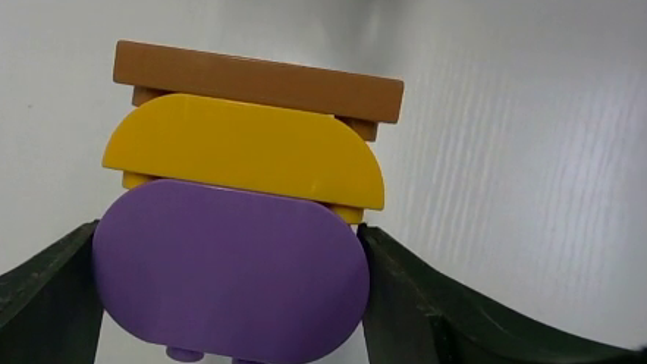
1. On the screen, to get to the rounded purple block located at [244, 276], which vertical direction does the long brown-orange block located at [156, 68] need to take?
down
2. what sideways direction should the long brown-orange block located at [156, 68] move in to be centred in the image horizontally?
right
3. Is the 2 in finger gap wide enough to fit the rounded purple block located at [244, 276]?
yes
